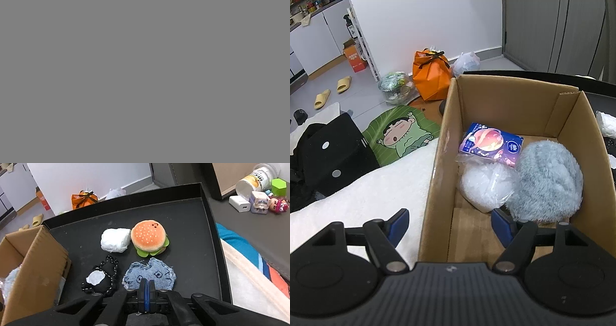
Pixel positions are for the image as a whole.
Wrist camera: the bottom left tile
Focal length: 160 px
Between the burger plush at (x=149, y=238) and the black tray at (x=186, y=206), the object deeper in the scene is the black tray.
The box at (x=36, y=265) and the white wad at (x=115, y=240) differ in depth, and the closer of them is the box.
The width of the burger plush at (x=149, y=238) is 4.9 centimetres.
